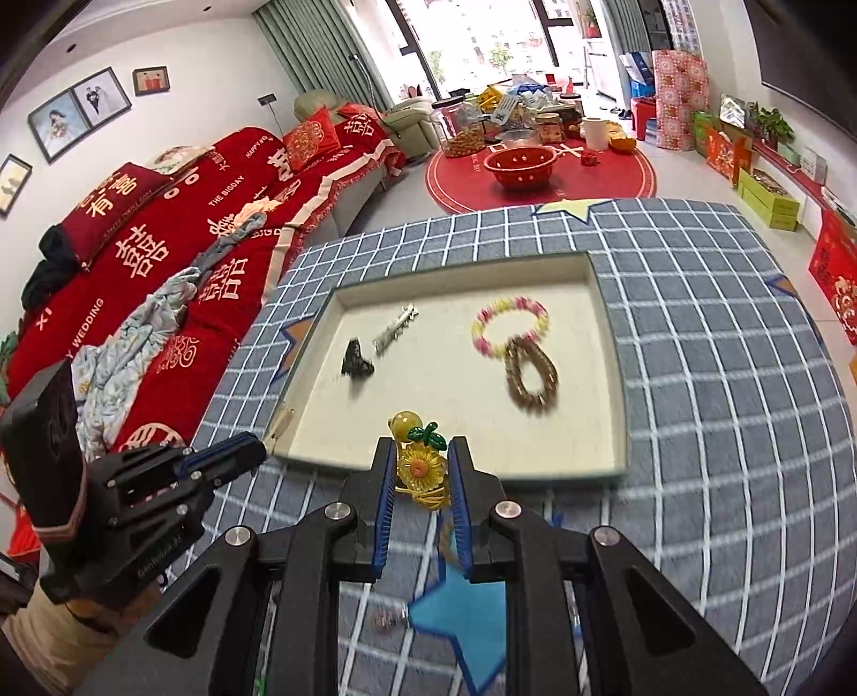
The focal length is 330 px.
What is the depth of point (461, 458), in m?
0.10
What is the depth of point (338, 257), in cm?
50.6
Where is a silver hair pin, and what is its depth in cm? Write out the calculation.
Position in the image: (408, 312)
Opposite edges: (375, 350), (414, 307)
Size in the image = sqrt((414 - 375)^2 + (350 - 307)^2) = 58 px
True size ≈ 6.1 cm
Depth = focal length * true size / size in the image = 330 * 6.1 / 58 = 34.7 cm
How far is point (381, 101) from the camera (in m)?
2.42
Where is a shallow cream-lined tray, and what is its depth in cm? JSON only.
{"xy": [433, 373], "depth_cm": 28.9}
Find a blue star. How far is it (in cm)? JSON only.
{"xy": [456, 610], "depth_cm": 17.0}
